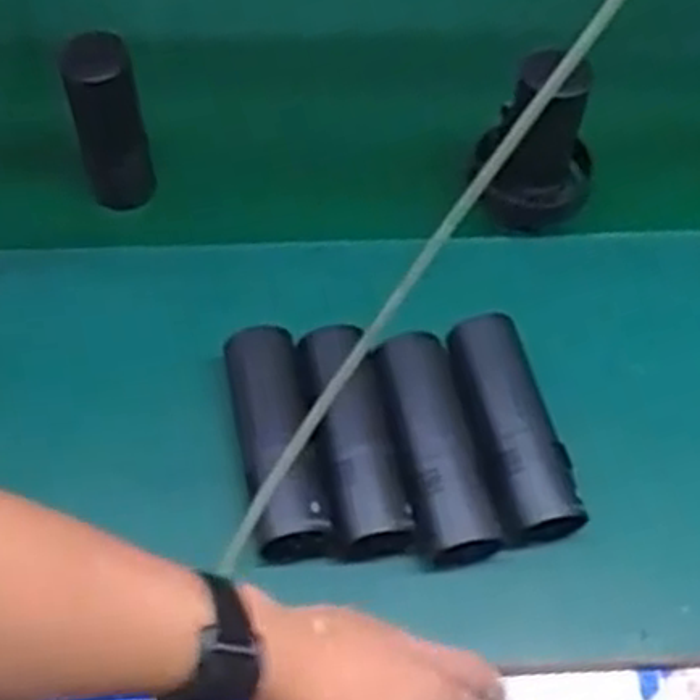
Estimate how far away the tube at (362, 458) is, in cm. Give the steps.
Edges: (335, 325), (379, 557)
Actual size ~ 17.0 cm
Size in pixels = sqrt((379 - 335)**2 + (557 - 325)**2) = 236 px
Focal length ~ 1090 px
Distance from the camera = focal length * actual size / size in pixels = 1090 * 17.0 / 236 = 78.5 cm
